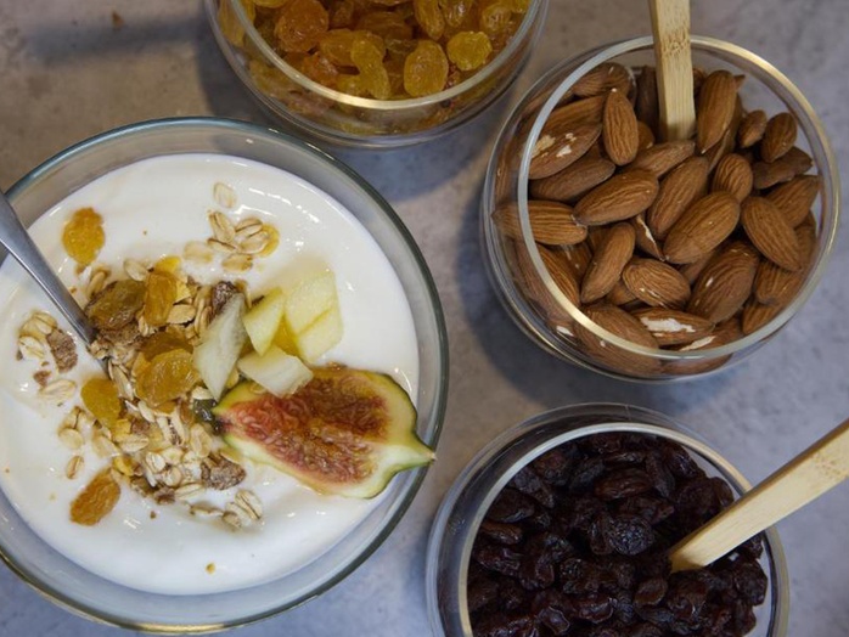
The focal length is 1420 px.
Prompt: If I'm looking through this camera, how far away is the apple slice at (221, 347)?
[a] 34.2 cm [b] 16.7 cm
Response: [a]

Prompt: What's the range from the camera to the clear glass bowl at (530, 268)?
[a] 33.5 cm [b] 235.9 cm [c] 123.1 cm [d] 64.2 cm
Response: [a]

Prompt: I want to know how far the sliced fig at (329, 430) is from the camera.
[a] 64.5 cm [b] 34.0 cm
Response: [b]

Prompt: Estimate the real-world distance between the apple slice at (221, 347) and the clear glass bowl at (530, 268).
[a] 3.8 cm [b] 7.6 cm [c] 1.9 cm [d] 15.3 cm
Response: [b]

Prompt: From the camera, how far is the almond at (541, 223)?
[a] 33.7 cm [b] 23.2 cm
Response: [a]

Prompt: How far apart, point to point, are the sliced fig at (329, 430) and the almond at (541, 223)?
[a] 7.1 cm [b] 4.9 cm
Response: [a]

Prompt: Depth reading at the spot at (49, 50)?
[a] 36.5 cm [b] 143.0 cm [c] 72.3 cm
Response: [a]

